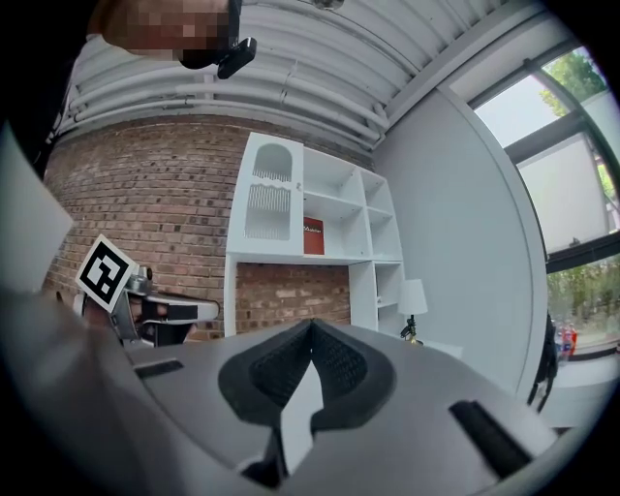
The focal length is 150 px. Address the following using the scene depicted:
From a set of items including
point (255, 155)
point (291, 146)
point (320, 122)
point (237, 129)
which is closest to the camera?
point (255, 155)

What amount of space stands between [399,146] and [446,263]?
1.242 meters

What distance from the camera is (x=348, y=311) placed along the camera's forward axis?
101.5 cm

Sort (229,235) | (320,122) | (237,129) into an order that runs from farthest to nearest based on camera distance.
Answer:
(320,122)
(237,129)
(229,235)

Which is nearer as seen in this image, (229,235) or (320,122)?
(229,235)

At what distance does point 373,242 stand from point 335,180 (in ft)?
1.856

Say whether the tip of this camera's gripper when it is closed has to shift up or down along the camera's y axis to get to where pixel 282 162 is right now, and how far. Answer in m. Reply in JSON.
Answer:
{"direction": "up", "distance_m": 0.493}

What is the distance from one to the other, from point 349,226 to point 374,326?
25.34 inches

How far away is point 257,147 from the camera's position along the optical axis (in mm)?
644

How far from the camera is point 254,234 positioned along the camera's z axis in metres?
0.553

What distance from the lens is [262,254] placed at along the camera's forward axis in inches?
21.88

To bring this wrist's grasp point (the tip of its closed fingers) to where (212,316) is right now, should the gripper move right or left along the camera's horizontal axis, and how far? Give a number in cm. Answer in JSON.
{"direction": "left", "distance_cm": 14.5}

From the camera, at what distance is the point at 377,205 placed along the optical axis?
3.615ft

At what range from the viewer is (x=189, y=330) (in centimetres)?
16.0

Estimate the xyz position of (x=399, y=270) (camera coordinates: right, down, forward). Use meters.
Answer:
(0.591, 0.157, 0.903)

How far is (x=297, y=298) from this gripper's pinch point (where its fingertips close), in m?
0.834

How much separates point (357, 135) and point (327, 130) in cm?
35.2

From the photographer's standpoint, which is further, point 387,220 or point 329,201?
point 387,220

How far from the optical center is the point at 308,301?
914 millimetres

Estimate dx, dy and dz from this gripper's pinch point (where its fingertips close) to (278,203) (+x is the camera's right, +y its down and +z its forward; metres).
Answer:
(-0.144, -0.247, 0.517)

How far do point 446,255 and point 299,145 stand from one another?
4.023ft

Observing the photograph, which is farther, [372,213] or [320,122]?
[320,122]

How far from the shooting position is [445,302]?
79.5cm

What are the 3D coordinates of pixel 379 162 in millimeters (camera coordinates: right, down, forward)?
(787, -1010, 1497)

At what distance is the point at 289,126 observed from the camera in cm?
123.2

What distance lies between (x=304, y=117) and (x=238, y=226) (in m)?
1.308

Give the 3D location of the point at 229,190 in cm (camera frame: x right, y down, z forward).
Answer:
(-56.4, -38.8, 87.5)
